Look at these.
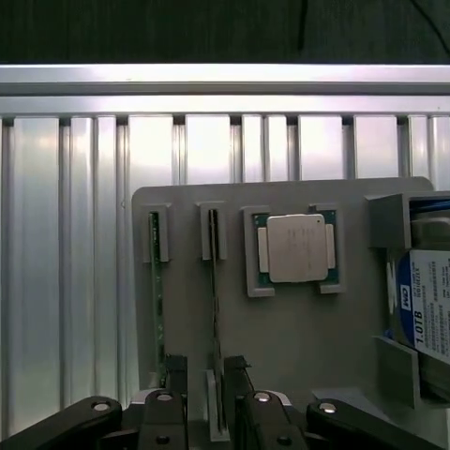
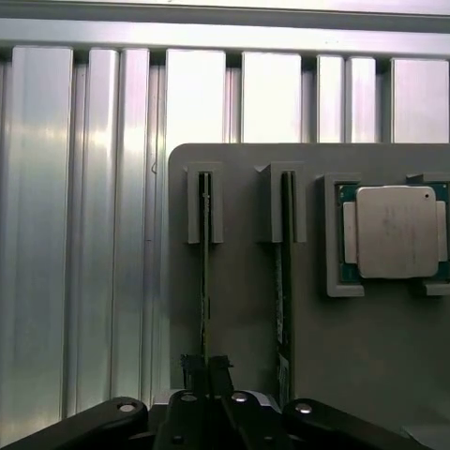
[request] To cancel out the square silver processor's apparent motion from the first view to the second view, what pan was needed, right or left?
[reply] right
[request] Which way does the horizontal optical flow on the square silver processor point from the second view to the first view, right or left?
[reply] left
